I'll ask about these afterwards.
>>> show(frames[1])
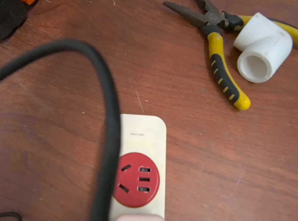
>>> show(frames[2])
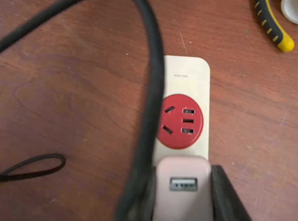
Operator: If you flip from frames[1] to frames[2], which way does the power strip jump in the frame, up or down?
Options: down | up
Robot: up
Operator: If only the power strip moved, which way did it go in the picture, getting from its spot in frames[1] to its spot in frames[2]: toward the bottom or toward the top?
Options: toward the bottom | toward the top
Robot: toward the top
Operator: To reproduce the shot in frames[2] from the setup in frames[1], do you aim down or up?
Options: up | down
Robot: down
